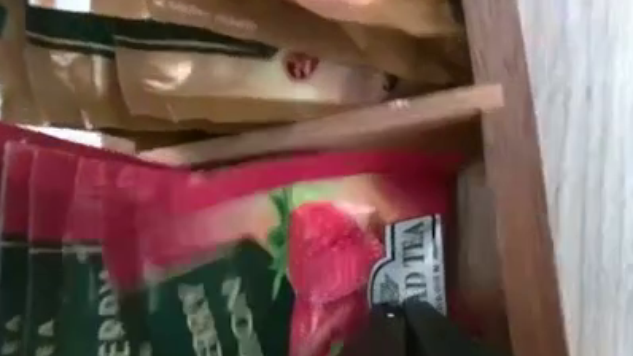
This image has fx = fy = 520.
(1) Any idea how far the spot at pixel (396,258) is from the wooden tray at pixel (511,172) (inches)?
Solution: roughly 1.1 inches
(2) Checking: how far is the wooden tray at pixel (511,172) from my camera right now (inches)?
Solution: roughly 3.5 inches
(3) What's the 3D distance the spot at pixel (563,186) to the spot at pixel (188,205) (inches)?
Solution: roughly 3.2 inches
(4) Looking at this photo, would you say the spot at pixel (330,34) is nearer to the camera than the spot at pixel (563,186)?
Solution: yes
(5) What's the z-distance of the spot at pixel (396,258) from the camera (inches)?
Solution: roughly 4.0 inches
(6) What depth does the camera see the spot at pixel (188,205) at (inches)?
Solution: roughly 4.0 inches
